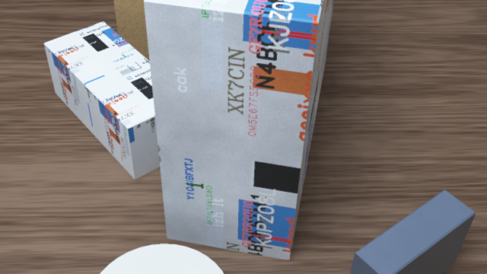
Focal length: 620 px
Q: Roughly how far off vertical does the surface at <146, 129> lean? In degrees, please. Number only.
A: 0
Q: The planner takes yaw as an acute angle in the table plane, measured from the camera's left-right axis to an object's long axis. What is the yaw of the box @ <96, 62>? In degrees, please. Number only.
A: 51
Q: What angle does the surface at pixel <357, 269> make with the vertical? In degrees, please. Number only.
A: 0
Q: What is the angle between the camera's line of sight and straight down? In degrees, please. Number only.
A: 47
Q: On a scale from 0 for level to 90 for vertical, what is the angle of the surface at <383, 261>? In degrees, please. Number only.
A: 0
